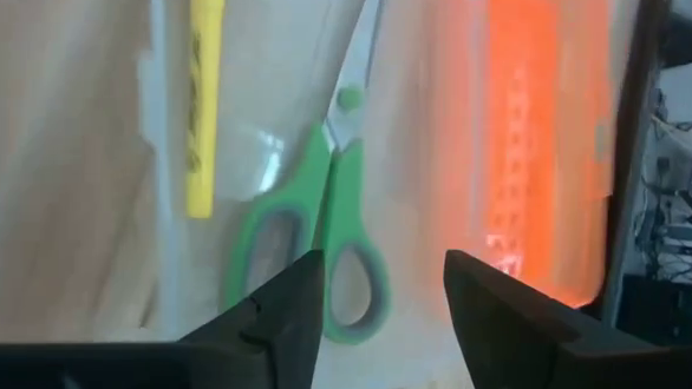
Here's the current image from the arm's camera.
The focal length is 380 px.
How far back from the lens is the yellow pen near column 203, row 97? 0.141 m
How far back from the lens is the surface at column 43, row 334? 0.122 m
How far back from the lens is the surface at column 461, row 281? 0.092 m
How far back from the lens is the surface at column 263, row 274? 0.154 m
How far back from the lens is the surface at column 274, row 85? 0.156 m
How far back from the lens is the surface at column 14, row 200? 0.118 m
